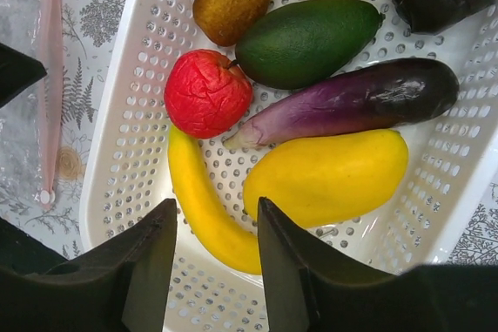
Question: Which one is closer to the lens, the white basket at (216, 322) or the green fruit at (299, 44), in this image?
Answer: green fruit

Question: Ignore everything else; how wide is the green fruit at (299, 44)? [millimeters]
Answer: 55

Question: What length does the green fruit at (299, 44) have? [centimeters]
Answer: 9.5

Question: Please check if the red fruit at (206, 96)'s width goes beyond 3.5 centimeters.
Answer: Yes.

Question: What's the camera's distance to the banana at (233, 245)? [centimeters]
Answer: 28.2

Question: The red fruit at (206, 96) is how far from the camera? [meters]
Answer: 0.245

